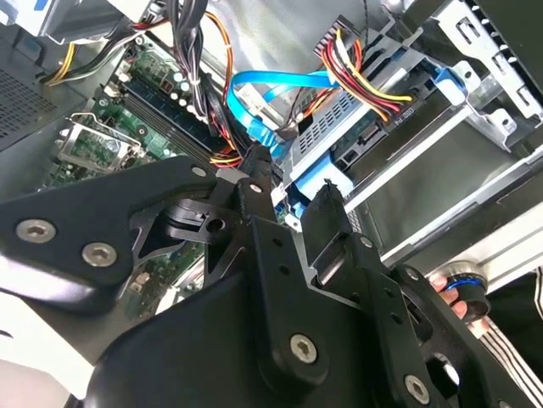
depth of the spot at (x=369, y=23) 29.1 centimeters
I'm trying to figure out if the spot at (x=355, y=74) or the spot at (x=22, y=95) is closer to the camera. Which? The spot at (x=355, y=74)
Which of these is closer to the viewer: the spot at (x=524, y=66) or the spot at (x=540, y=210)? The spot at (x=524, y=66)
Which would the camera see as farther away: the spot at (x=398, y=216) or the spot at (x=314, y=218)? The spot at (x=398, y=216)
